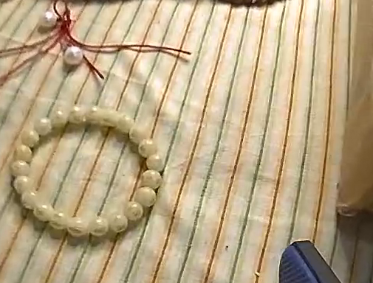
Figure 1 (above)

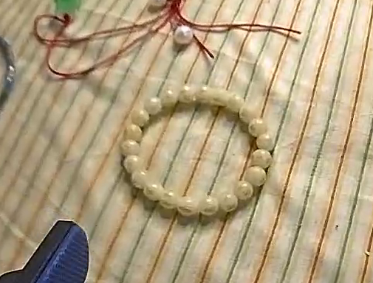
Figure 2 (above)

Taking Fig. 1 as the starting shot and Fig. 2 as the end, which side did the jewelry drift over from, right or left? left
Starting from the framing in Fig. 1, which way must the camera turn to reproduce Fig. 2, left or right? left
